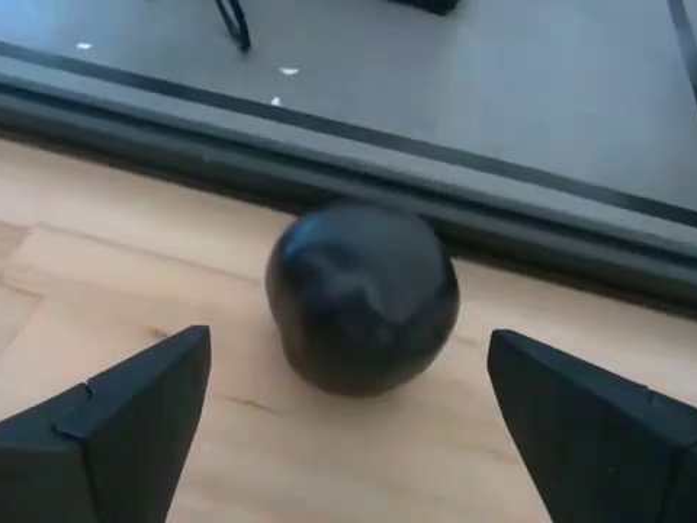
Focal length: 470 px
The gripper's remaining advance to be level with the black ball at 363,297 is 1.5 centimetres.
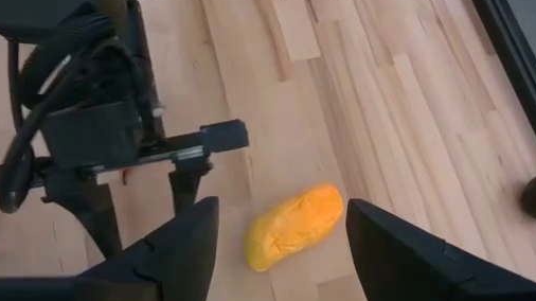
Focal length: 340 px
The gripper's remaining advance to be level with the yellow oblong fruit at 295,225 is 20.0 centimetres.
